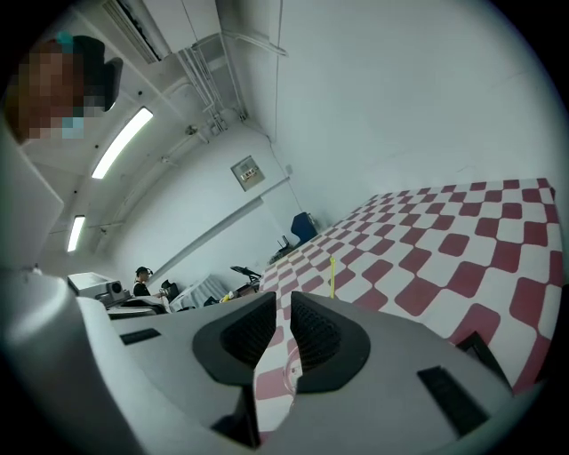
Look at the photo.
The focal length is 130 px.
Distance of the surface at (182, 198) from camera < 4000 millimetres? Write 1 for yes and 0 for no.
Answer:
1
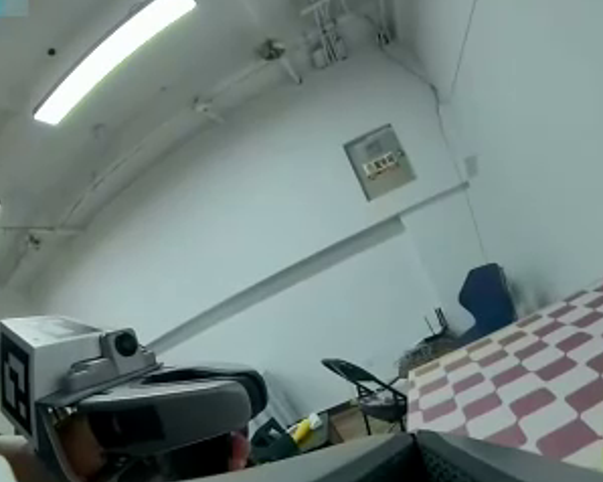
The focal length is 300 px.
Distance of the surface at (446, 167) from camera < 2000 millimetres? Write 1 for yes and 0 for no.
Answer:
0
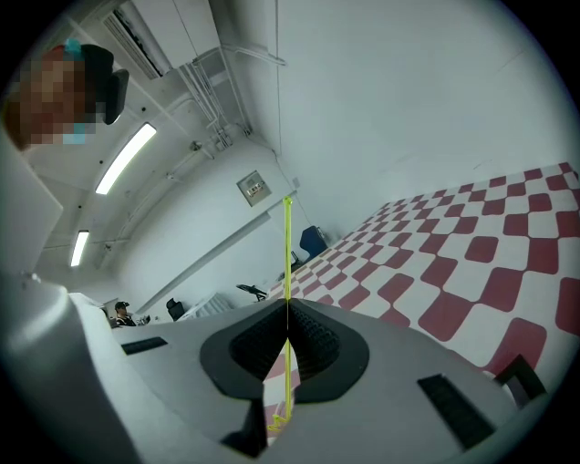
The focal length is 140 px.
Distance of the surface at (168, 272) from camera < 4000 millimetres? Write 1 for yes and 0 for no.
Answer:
1
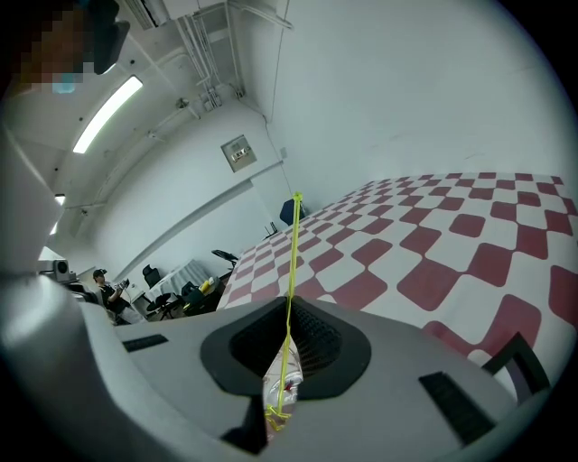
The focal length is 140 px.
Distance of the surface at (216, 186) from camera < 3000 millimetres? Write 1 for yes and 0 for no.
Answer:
1
